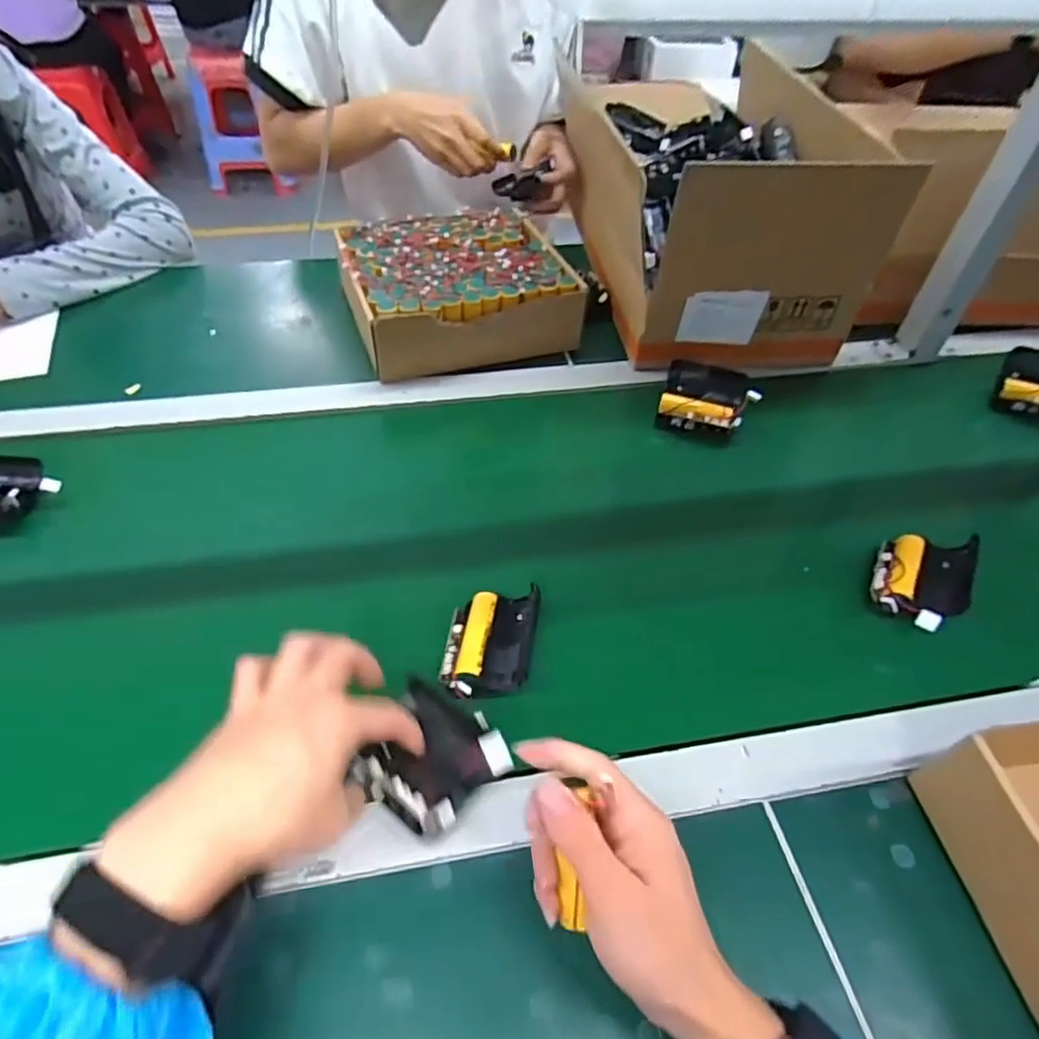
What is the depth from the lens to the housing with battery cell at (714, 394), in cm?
65.3
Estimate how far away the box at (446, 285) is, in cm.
73.5
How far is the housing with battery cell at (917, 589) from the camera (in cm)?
49.7
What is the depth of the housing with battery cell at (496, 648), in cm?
45.1
